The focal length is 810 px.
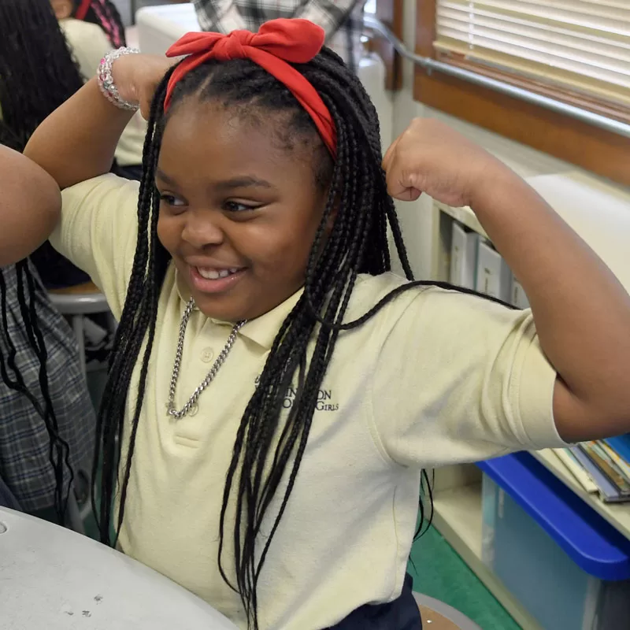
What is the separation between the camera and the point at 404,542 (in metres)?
0.80

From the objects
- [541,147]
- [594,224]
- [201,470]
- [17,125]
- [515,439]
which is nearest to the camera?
[515,439]

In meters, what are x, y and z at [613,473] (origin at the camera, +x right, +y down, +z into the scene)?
(0.44, 0.23, 1.17)

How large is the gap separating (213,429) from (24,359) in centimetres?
81

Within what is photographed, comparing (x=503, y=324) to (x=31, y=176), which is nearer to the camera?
(x=503, y=324)

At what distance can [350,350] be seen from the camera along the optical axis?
74cm

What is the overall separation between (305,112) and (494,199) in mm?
186

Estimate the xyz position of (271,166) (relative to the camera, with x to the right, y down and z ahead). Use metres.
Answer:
(-0.04, -0.13, 0.70)

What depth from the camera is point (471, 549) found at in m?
1.68

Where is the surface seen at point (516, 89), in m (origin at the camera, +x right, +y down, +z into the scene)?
(0.38, -0.42, 1.50)

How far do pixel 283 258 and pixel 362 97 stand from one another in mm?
175

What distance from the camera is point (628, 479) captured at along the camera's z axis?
114 centimetres

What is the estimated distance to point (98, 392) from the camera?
2062 mm

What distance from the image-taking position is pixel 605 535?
128 cm

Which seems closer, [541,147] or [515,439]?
[515,439]

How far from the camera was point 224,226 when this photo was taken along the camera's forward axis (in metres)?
0.72

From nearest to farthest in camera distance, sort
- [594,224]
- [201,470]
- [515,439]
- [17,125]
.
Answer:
[515,439] < [201,470] < [594,224] < [17,125]

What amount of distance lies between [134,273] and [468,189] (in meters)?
0.38

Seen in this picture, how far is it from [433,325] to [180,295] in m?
0.30

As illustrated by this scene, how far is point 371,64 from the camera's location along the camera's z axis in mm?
1974

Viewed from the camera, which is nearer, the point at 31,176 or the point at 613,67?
the point at 31,176

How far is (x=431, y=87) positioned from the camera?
182cm

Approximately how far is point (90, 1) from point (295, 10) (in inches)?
24.7
